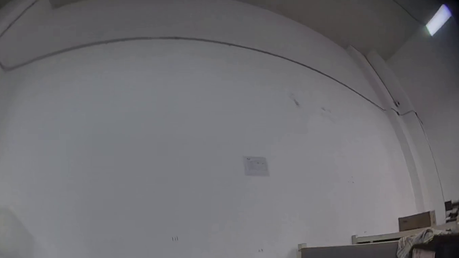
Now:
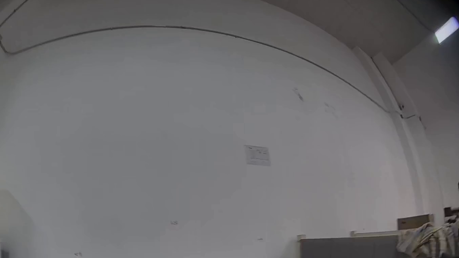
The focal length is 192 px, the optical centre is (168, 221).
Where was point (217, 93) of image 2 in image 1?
[212, 105]
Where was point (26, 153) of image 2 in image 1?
[25, 171]
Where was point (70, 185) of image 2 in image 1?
[70, 203]
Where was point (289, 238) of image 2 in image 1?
[289, 247]
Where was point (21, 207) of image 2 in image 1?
[22, 225]
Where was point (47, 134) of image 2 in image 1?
[45, 151]
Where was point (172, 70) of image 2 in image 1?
[167, 83]
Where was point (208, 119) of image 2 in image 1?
[204, 132]
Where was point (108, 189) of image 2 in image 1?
[108, 207]
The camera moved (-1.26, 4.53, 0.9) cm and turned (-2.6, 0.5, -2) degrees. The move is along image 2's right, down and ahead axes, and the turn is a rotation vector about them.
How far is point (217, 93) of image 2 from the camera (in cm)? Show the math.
Same point in image 1: (212, 105)
Lens distortion: too large to triangulate
Estimated depth ≈ 135.9 cm
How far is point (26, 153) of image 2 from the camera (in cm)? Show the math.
Same point in image 1: (25, 171)
Lens distortion: too large to triangulate
Estimated depth ≈ 122.5 cm
